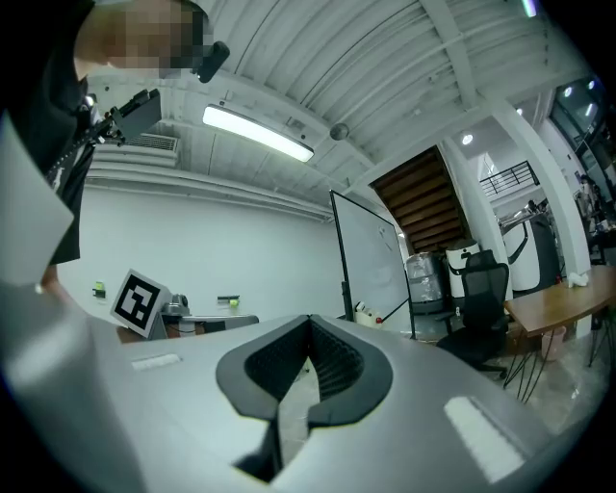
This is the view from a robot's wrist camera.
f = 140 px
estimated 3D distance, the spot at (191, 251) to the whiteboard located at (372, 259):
2.2 m
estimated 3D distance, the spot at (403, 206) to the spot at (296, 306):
2.8 m
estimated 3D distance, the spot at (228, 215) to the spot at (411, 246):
3.8 m
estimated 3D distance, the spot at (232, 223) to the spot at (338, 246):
2.4 m
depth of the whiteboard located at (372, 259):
1.0 m
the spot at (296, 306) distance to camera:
2.3 m
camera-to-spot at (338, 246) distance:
3.5 m
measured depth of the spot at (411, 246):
3.0 m
